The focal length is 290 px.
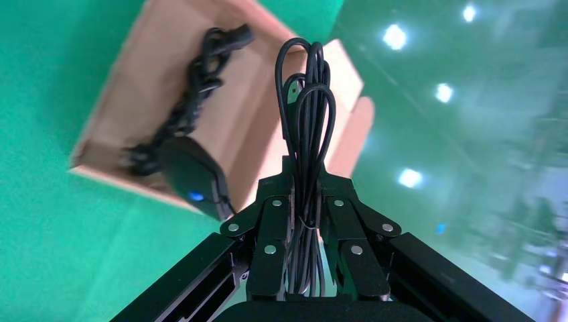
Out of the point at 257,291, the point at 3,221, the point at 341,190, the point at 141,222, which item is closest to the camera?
the point at 257,291

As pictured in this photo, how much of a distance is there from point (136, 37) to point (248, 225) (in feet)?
0.946

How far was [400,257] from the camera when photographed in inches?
3.59

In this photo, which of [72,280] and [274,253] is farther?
[72,280]

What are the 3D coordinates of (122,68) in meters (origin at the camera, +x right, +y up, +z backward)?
(-0.169, 0.099, -0.301)

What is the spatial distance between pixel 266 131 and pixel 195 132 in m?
0.088

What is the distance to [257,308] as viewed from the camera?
6.6 cm

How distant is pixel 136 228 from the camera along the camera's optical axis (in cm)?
34.1

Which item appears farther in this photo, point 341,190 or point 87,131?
point 87,131

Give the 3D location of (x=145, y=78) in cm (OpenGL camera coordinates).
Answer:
(-15.2, 9.3, -31.5)

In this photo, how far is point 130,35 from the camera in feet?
0.984

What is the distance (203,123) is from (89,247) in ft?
0.614

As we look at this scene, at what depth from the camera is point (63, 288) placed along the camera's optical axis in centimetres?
31.0

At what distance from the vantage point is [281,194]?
121mm

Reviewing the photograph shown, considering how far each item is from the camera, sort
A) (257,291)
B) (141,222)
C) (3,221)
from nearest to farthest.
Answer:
(257,291), (3,221), (141,222)

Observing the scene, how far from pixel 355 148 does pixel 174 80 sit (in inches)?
12.97

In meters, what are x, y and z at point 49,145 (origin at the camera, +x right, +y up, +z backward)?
(-0.228, 0.018, -0.280)

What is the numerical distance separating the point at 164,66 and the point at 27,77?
0.394 ft

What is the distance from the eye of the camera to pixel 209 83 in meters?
0.343

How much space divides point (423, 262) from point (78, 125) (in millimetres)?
328

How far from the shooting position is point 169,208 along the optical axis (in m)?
0.359

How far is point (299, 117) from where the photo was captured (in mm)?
131

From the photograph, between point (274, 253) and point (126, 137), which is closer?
point (274, 253)
